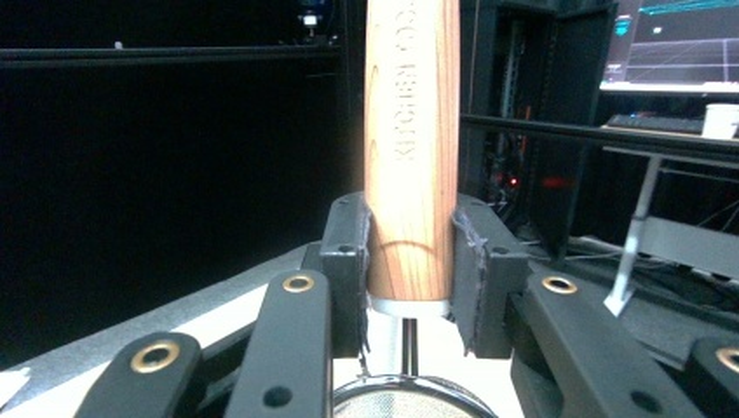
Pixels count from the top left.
Point to the small metal strainer. -> column 412, row 131
Between point column 114, row 87 and point column 276, row 63, how much farther out is the latter? Answer in feet. -> Point column 276, row 63 is farther by 0.9ft.
Which one is more distant from the lens: point column 534, row 169 or point column 583, row 166? -> That would be point column 534, row 169.
